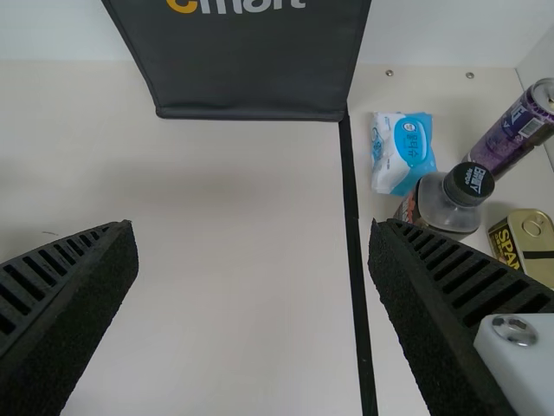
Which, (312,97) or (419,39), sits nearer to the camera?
(312,97)

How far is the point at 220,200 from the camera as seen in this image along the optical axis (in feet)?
1.588

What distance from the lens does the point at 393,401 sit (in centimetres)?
38.0

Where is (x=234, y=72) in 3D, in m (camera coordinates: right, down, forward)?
(-0.060, -0.187, 0.470)

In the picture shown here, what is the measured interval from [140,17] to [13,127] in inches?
12.12

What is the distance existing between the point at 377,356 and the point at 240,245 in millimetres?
217

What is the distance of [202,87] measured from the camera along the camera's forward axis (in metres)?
0.499

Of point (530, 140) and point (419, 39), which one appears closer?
point (530, 140)

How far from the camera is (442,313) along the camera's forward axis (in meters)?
0.072

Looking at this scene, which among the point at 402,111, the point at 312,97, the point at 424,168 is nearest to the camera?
the point at 424,168

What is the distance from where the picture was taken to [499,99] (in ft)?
1.892

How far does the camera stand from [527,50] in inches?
22.84

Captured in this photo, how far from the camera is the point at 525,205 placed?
19.38 inches

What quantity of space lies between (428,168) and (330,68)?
189 mm

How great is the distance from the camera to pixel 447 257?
0.287 feet

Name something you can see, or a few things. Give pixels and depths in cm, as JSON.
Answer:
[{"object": "black strip", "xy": [355, 243], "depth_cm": 45.9}, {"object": "yellow tin", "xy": [524, 243], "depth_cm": 41.8}, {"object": "purple can", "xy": [515, 130], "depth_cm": 40.7}, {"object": "wipes pack", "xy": [402, 152], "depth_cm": 45.8}, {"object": "bottle", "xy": [446, 204], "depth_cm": 33.3}]

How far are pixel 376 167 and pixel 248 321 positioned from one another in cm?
26.8

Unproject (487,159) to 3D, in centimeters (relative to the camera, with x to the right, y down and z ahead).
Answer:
(28.8, -6.7, 46.2)
